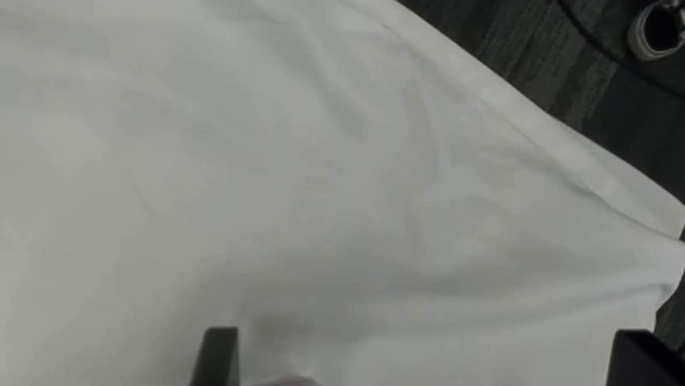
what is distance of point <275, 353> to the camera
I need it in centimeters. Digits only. 20.1
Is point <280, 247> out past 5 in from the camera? Yes.
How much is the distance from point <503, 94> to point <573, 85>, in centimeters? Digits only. 110.8
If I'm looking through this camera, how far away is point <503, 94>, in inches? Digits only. 8.8
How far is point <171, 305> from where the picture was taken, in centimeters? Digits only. 19.5
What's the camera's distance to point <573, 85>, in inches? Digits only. 49.8
